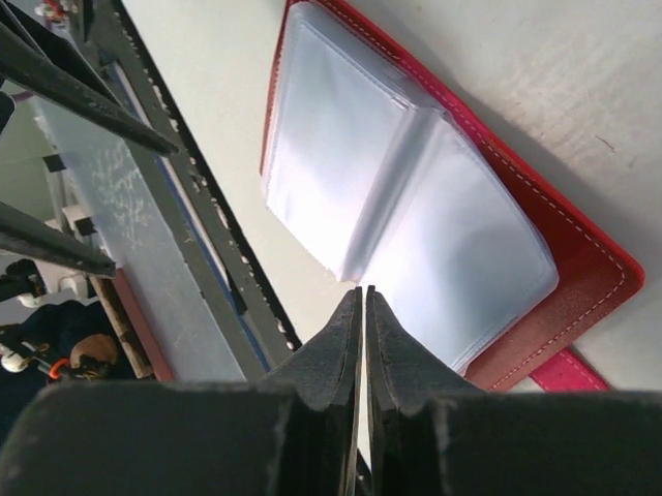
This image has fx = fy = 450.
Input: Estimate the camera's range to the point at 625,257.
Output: 10.8 centimetres
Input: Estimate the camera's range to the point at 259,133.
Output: 24.4 centimetres
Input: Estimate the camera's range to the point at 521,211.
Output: 11.6 centimetres
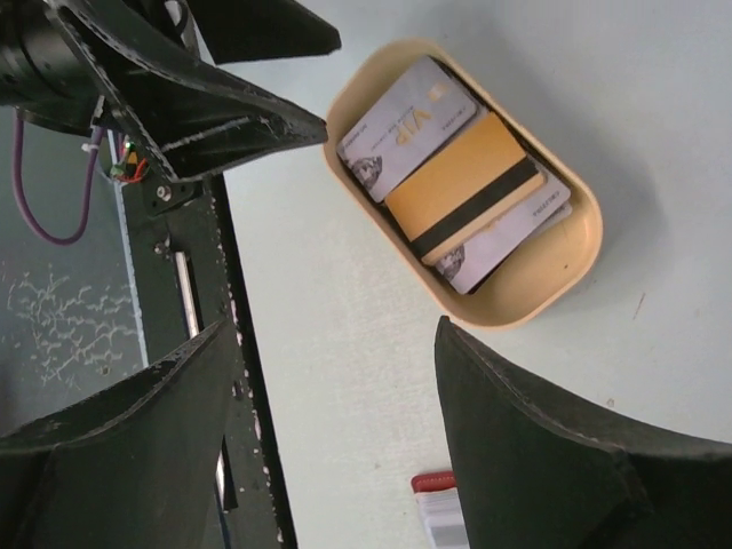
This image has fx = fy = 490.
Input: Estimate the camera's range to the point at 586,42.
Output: 30.0 centimetres
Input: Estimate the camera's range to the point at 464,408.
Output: 11.5 centimetres
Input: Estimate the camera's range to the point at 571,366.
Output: 30.0 centimetres
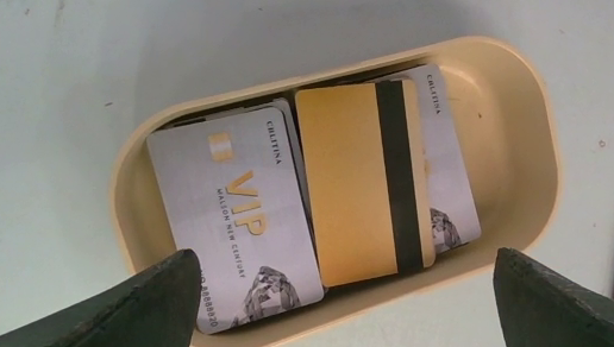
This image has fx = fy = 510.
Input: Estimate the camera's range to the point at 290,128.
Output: 22.1 centimetres
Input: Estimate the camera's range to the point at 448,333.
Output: 26.5 centimetres
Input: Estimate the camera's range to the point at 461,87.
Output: 25.3 centimetres
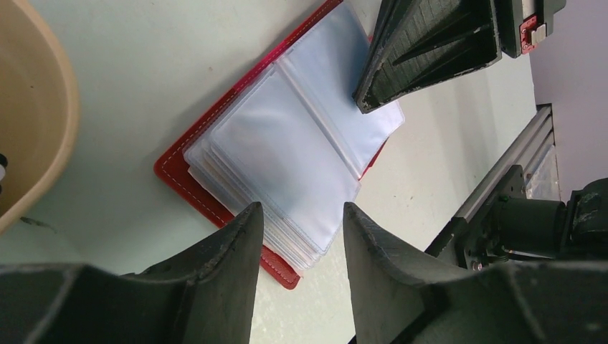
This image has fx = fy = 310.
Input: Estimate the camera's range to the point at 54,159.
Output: 8.1 centimetres
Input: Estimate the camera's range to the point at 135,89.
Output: 13.2 centimetres
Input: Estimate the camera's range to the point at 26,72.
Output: 10.4 centimetres
